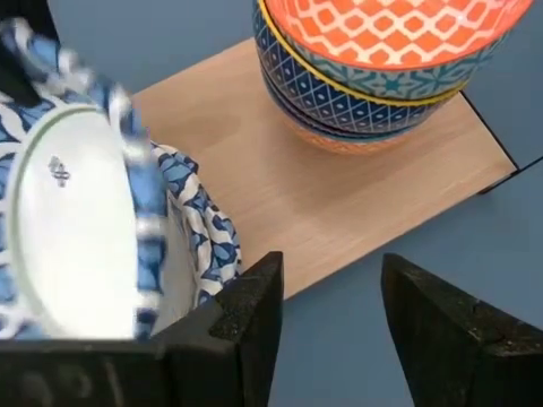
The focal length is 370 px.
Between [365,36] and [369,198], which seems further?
[369,198]

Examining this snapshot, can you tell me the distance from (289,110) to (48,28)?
4.64 inches

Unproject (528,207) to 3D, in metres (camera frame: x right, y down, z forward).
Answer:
(0.213, 0.003, 0.287)

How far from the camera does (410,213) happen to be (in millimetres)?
252

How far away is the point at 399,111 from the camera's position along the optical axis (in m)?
0.163

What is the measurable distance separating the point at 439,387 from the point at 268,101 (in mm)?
251

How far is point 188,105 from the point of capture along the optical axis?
29.3 centimetres

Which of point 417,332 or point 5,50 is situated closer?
point 417,332

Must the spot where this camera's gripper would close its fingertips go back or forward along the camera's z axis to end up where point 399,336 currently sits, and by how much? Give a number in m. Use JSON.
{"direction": "back", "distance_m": 0.022}

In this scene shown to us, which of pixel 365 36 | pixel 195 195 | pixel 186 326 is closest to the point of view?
pixel 186 326

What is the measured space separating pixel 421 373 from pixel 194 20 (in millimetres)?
373

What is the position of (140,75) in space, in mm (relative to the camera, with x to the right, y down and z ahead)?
(-121, -120, 353)

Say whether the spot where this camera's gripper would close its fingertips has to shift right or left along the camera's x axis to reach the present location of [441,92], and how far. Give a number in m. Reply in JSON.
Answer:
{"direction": "right", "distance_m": 0.055}

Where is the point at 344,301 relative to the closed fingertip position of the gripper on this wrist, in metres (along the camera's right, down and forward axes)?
(0.037, 0.056, 0.172)

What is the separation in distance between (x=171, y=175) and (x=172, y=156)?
1.3cm

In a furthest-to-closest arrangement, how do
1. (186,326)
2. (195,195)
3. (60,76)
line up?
(195,195) → (60,76) → (186,326)

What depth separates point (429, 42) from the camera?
13.5 centimetres

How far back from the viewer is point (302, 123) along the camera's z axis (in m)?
0.210

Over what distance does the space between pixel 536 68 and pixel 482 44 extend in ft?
0.844

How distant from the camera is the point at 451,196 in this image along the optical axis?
25.1cm

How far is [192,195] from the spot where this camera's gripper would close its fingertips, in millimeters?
117

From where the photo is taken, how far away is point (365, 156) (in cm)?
26.7

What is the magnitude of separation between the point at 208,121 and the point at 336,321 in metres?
0.182

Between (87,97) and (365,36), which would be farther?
(87,97)

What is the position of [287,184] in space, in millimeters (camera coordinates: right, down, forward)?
(13, -14, 271)

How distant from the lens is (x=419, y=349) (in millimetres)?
76

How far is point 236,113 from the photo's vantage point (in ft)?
0.946
